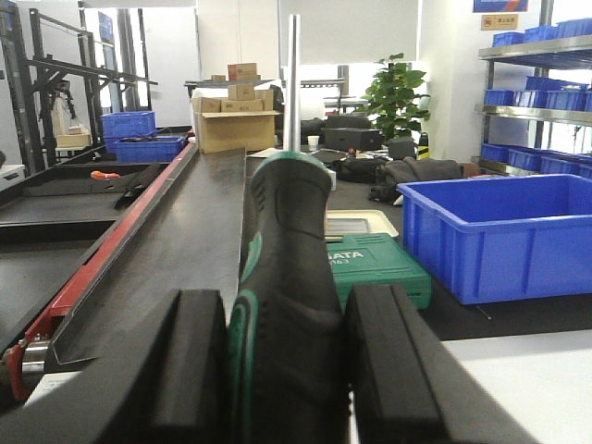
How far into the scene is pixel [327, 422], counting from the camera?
9.0 centimetres

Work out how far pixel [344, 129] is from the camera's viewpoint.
259.5 centimetres

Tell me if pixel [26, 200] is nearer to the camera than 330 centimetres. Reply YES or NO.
YES

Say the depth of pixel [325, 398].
9.1 centimetres

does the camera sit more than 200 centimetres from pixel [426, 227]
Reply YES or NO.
NO

